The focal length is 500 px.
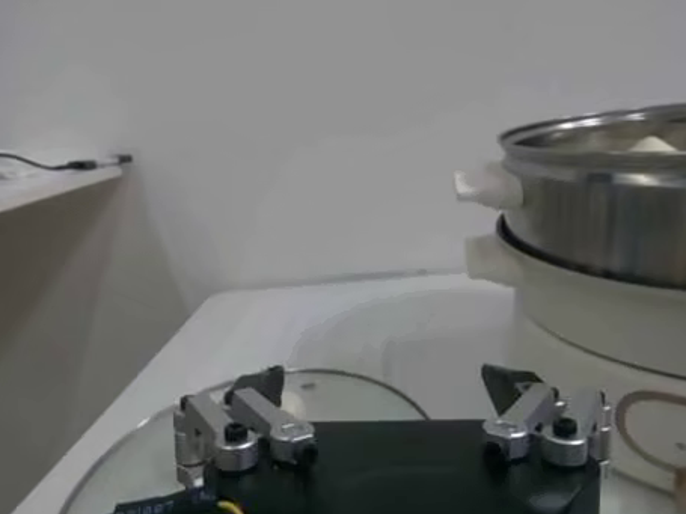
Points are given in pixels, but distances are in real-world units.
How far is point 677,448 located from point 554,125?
0.951ft

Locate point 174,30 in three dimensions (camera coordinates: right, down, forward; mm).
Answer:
(-226, -302, 667)

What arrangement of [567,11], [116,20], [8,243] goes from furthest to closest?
1. [8,243]
2. [116,20]
3. [567,11]

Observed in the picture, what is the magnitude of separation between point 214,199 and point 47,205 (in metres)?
0.26

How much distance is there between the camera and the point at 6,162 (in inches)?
29.12

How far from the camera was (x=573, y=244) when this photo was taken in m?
0.30

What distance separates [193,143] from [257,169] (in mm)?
97

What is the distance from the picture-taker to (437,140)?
0.67m

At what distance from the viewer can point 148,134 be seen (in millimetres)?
717

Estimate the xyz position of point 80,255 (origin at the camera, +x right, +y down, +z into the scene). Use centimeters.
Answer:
(-41.2, -0.2, 78.8)

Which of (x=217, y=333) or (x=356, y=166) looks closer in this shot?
(x=217, y=333)

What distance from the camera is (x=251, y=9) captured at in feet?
2.12

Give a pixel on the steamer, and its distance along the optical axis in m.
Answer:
(671,202), 0.244 m

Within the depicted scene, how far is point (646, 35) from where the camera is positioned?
1.957ft

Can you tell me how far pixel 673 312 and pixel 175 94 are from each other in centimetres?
65.0

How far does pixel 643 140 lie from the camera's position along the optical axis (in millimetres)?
418

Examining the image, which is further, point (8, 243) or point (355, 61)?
point (8, 243)

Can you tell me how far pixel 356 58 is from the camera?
25.57 inches
